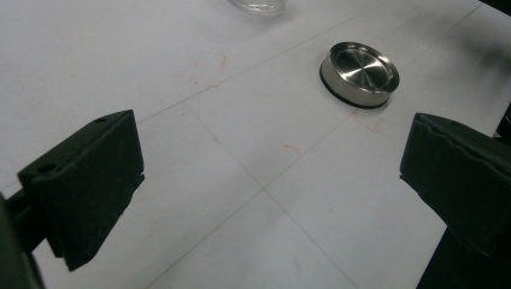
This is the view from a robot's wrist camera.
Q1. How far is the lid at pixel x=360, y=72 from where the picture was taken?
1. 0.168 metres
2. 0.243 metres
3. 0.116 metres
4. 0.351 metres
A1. 2. 0.243 metres

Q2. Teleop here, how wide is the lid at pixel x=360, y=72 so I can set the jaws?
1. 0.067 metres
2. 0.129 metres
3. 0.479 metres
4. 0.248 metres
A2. 1. 0.067 metres

